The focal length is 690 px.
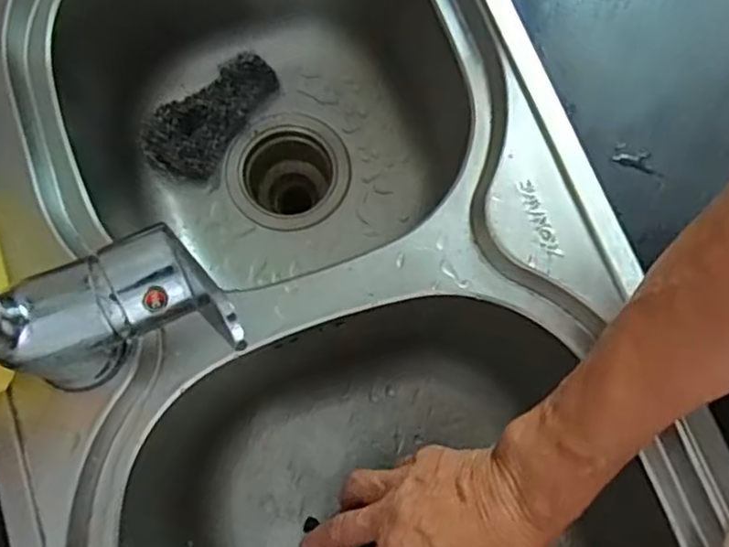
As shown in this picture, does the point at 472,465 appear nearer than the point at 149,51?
Yes

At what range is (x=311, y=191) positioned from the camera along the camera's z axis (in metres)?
0.681

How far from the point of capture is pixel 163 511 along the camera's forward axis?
52.7cm

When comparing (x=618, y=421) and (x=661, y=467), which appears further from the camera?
(x=661, y=467)

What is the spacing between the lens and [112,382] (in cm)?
39.1

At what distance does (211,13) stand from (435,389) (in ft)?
1.232

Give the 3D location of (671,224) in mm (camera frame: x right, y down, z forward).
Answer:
(179, -29, 403)

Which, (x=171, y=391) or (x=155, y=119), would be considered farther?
(x=155, y=119)

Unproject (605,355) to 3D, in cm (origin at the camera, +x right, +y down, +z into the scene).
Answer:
(11.8, 4.0, 33.9)

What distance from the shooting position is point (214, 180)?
1.975 ft

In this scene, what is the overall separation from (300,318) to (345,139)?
25.7 cm

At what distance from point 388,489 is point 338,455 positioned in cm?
17.5

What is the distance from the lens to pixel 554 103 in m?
0.426

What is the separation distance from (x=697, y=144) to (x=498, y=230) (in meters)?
0.137

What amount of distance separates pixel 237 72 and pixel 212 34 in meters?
0.040

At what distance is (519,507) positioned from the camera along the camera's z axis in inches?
13.99

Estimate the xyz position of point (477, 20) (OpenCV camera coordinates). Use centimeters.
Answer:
(7.3, -16.3, 44.4)

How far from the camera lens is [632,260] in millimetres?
398

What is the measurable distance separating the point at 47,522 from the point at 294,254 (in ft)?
0.951

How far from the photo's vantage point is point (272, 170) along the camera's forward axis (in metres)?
0.671

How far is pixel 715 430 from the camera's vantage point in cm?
36.9

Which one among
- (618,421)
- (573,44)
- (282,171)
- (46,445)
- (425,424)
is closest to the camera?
(618,421)

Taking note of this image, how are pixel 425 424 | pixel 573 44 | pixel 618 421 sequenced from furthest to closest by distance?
pixel 425 424, pixel 573 44, pixel 618 421
